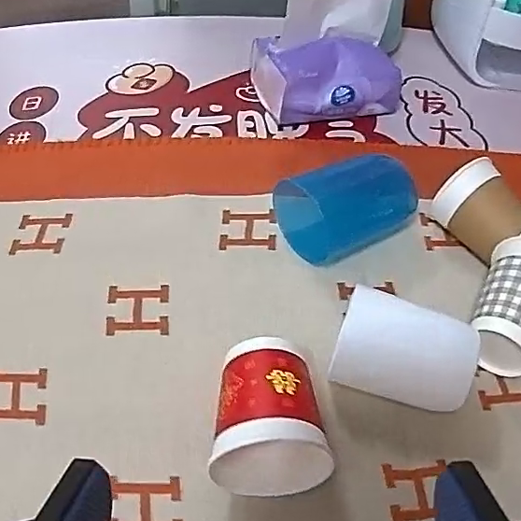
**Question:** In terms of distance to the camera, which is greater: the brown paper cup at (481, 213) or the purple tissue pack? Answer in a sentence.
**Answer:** It's the purple tissue pack.

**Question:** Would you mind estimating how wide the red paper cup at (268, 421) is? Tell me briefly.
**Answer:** Approximately 6.1 centimetres.

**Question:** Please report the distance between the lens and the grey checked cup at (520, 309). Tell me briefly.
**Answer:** 38.0 centimetres from the camera.

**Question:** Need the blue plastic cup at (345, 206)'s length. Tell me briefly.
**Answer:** Roughly 11.9 centimetres at its longest.

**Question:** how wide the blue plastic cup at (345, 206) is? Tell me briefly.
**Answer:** About 7.3 centimetres.

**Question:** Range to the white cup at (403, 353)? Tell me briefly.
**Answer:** 36.0 centimetres or so.

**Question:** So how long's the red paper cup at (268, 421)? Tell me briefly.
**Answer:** Around 9.9 centimetres long.

